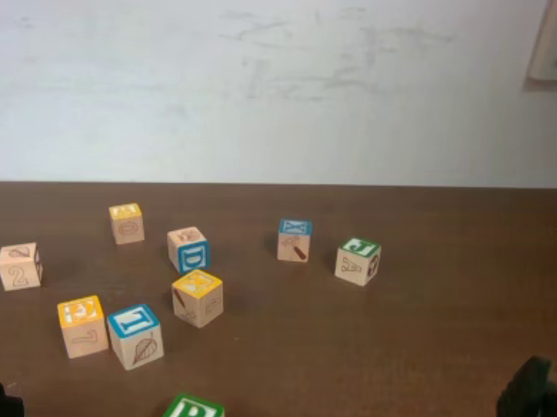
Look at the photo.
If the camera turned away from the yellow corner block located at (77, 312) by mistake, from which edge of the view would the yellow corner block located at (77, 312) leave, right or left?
Left
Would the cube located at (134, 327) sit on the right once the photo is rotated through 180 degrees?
Yes
